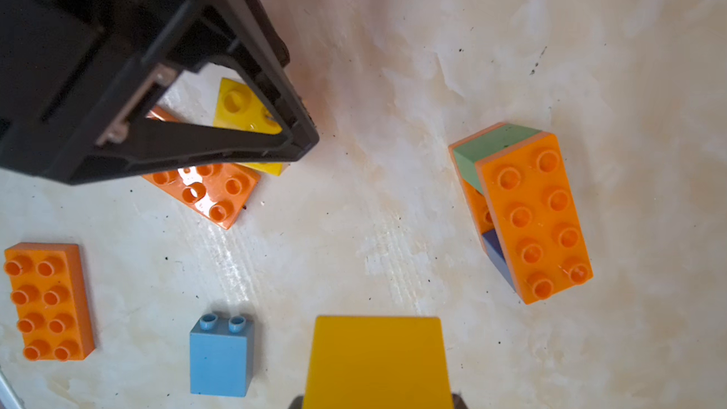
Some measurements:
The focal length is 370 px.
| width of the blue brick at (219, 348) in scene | 3.6 centimeters |
